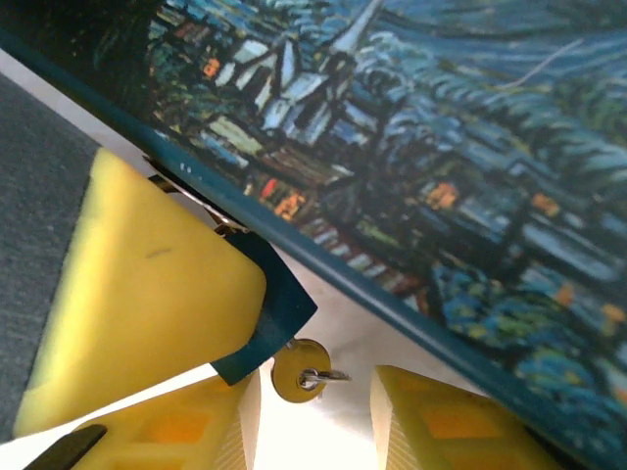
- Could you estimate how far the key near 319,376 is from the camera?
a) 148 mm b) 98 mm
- b) 98 mm
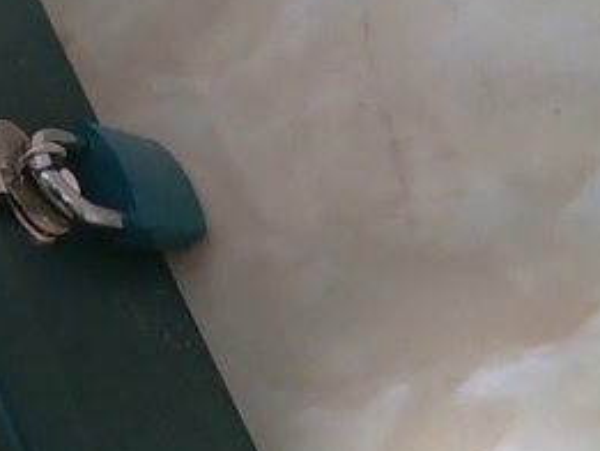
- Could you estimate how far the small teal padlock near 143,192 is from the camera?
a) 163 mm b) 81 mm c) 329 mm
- a) 163 mm
